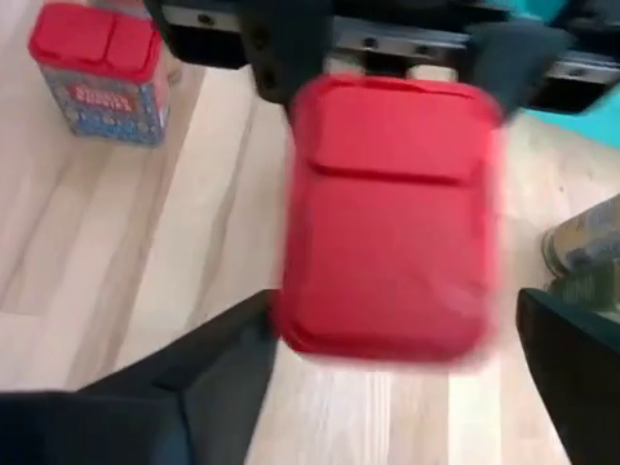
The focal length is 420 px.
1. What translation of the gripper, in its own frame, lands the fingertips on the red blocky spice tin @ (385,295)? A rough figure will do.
0.00 meters left, 0.01 meters up, 0.02 meters back
